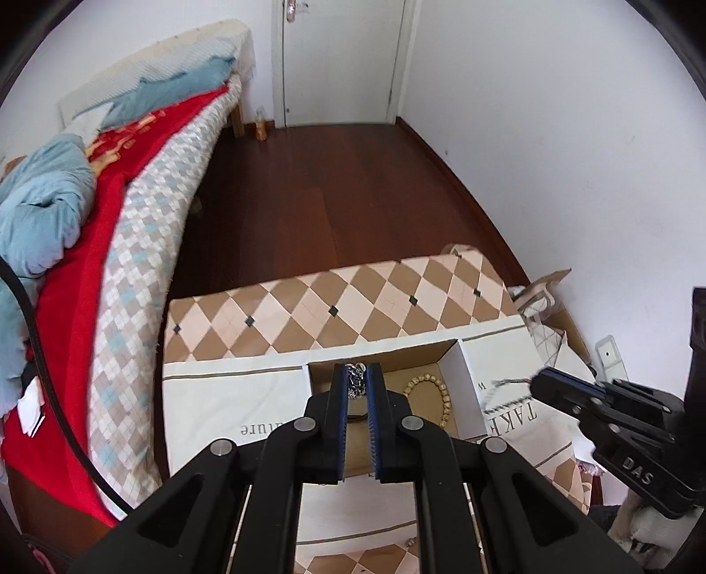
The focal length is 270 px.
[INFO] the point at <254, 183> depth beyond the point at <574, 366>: 0.64 m
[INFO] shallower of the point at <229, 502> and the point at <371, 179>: The point at <229, 502>
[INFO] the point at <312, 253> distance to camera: 1.03 m
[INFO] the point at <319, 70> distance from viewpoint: 1.36 m
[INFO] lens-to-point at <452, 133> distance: 1.24 m
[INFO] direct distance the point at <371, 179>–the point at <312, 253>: 0.61 m
